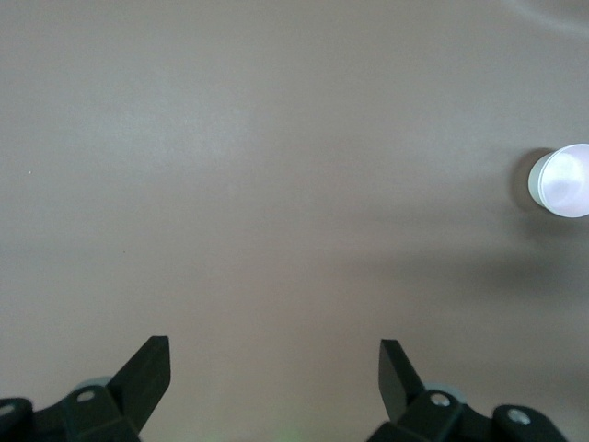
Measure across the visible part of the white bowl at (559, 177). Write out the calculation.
Real size ≈ 10.7 cm
Opposite edges: (558, 150), (558, 215)
Apparent size = 215 - 150 = 65 px
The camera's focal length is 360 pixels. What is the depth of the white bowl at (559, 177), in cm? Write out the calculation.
Depth = focal length * real size / apparent size = 360 * 10.7 / 65 = 59.3 cm
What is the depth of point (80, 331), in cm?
65.6
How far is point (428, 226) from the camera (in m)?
0.632
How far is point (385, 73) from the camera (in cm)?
59.3
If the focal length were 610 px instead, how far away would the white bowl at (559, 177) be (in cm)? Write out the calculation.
Depth = focal length * real size / apparent size = 610 * 10.7 / 65 = 100.4 cm
